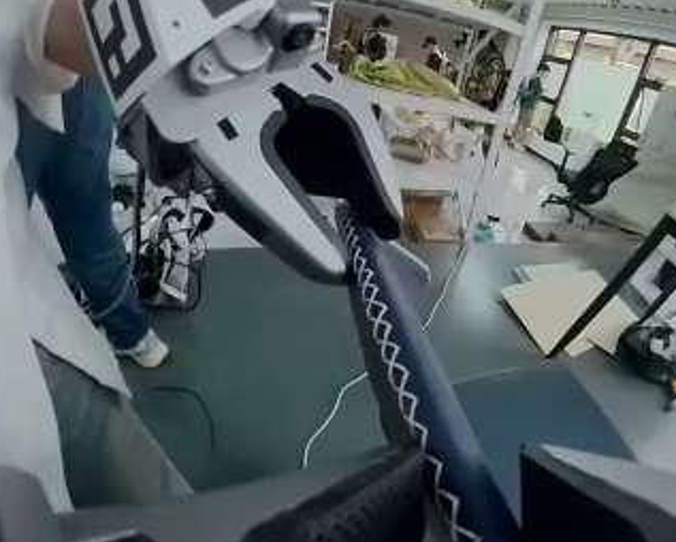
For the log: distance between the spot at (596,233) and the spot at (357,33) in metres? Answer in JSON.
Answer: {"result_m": 5.79}
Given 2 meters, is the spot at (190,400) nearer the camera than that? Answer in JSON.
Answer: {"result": true}
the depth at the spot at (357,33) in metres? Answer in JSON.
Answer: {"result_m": 5.60}
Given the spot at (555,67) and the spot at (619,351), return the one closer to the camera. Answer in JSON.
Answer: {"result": "spot at (619,351)"}
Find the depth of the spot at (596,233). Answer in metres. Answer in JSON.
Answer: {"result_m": 2.14}
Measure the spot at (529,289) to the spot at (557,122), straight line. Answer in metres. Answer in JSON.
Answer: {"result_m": 5.06}
